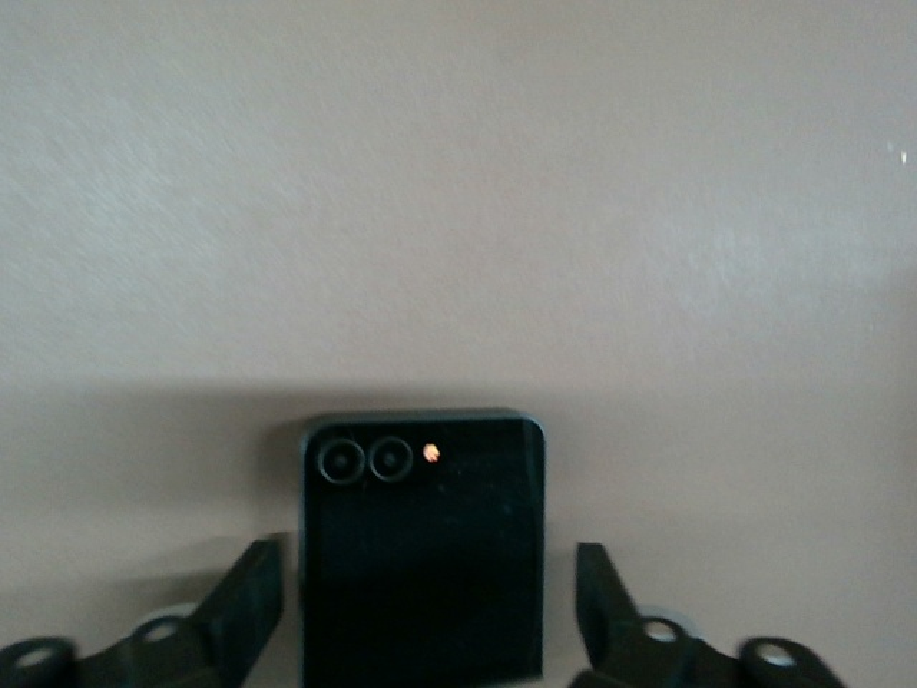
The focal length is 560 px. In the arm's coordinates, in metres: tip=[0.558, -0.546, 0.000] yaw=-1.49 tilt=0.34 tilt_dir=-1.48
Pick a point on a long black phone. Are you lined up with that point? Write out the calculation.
Long black phone: pixel (421, 548)
Going straight down, the gripper lands at: (428, 560)
Gap right in the picture ~ -0.008 m
Gap up in the picture ~ 0.014 m
Picture right, in the arm's axes = (cos(yaw), sin(yaw)) = (cos(-1.49), sin(-1.49)) = (0.081, -0.997)
Picture up, in the arm's axes = (-sin(yaw), cos(yaw)) = (0.997, 0.081)
Move = gap right * picture right + gap up * picture up = -0.008 * (0.081, -0.997) + 0.014 * (0.997, 0.081) = (0.013, 0.009) m
Target = tip + move = (0.558, -0.546) + (0.013, 0.009) = (0.571, -0.537) m
Distance to move = sqrt(0.013**2 + 0.009**2) = 0.016 m
Lined up (within 0.02 m)? 0.016 < 0.02, so yes
